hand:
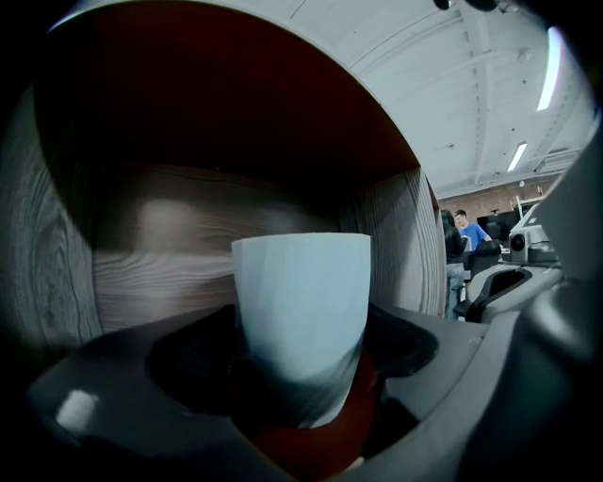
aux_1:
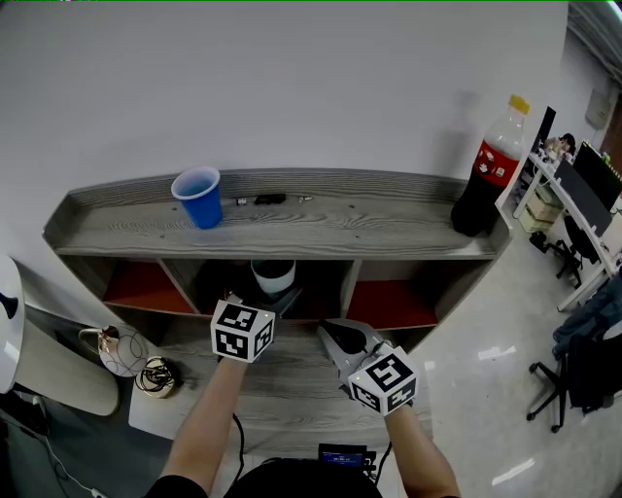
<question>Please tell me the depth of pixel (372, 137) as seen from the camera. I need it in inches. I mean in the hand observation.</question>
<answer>3.7 inches.</answer>
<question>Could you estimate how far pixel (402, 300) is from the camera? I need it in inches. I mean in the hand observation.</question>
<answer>5.5 inches.</answer>
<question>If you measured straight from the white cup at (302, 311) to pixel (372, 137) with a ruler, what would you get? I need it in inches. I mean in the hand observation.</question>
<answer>5.2 inches.</answer>
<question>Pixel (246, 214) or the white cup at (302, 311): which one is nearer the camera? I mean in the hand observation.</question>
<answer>The white cup at (302, 311).</answer>
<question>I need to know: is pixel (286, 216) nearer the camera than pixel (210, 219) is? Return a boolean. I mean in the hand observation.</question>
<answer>False</answer>
